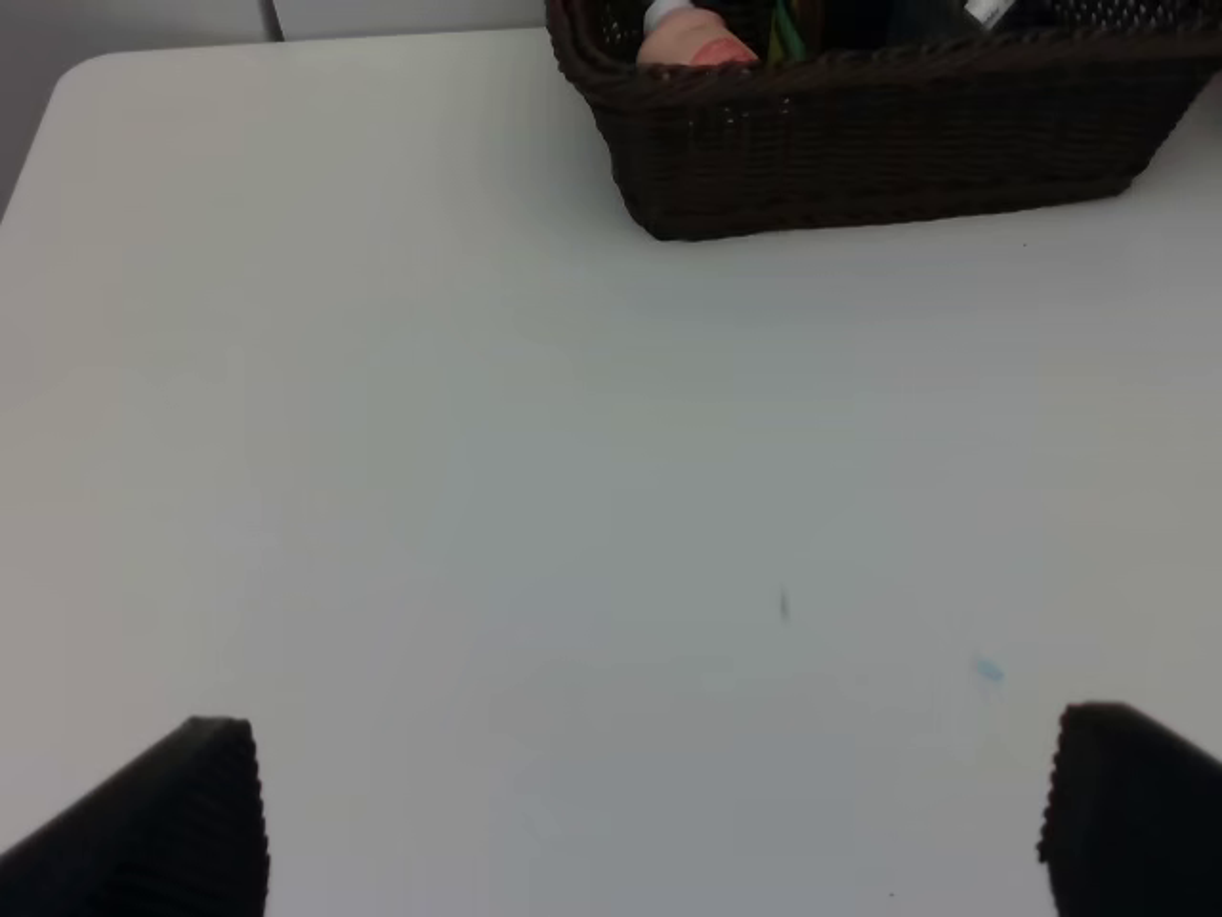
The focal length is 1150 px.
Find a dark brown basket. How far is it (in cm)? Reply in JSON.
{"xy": [877, 144], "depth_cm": 46.7}
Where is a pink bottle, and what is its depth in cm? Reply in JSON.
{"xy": [694, 33], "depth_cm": 49.0}
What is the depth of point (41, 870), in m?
0.089
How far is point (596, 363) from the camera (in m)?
0.478
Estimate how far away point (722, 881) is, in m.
0.347
